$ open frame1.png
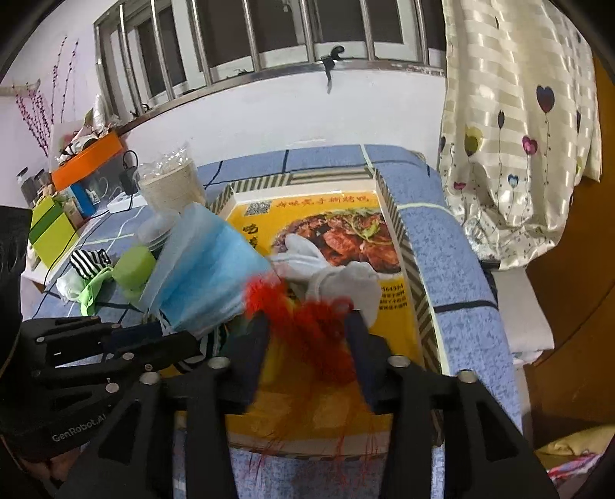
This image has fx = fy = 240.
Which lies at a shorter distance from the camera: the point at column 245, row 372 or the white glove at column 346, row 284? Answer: Pretty sure it's the point at column 245, row 372.
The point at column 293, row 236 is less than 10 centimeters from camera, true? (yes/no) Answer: no
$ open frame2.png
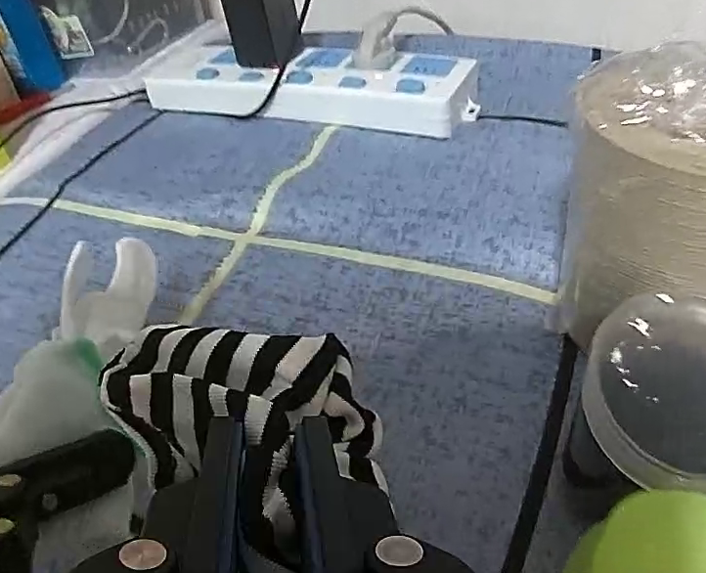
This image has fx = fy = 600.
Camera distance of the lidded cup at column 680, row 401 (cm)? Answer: Estimated at 14.9 centimeters.
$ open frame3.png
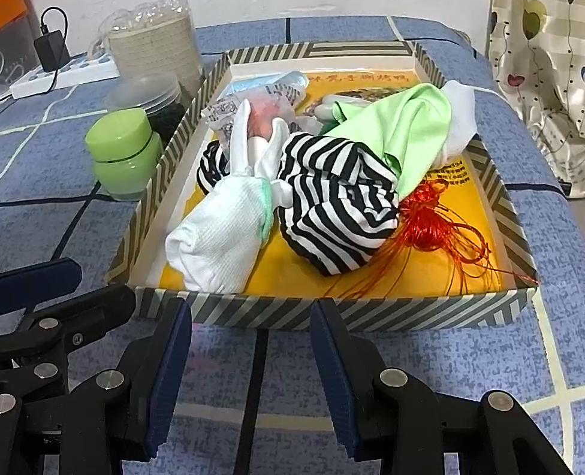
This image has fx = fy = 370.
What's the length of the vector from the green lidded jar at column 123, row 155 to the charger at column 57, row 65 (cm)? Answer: ~42.6 centimeters
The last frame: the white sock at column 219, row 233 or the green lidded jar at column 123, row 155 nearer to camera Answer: It looks like the white sock is nearer.
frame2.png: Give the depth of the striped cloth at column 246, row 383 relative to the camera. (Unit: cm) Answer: That's 13.2 centimeters.
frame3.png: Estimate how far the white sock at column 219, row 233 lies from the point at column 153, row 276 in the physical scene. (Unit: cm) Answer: Best guess: 7.1 centimeters.
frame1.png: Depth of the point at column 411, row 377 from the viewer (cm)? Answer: The camera is 6.6 centimeters from the point at column 411, row 377.
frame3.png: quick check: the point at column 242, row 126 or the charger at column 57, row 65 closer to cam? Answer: Looks like the point at column 242, row 126.
